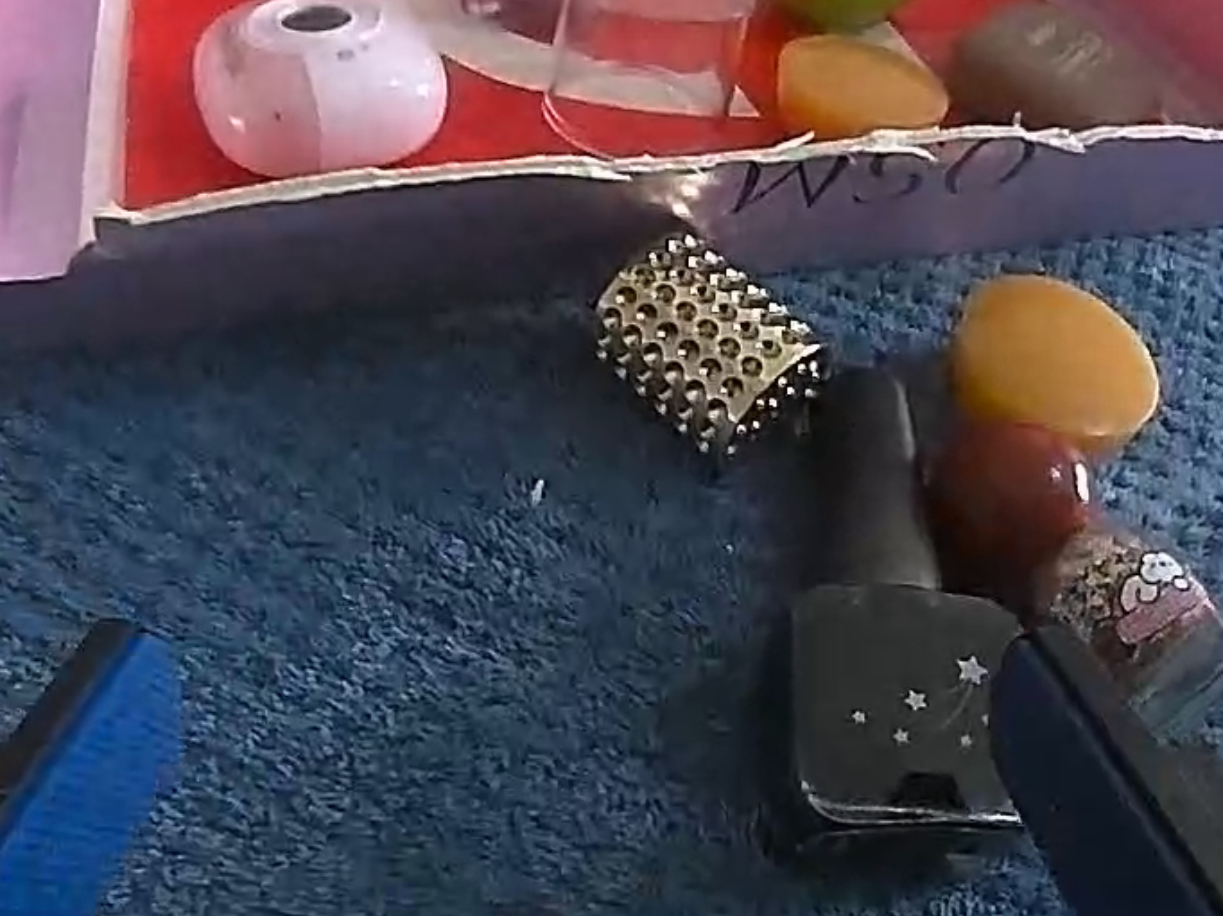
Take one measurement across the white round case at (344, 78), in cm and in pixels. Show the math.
True size ≈ 4.6 cm
Opposite edges: (196, 98), (443, 65)
Size in pixels = √((443 - 196)² + (98 - 65)²) = 249 px
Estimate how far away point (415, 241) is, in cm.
15.9
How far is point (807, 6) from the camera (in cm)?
26.2
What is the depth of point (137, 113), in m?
0.213
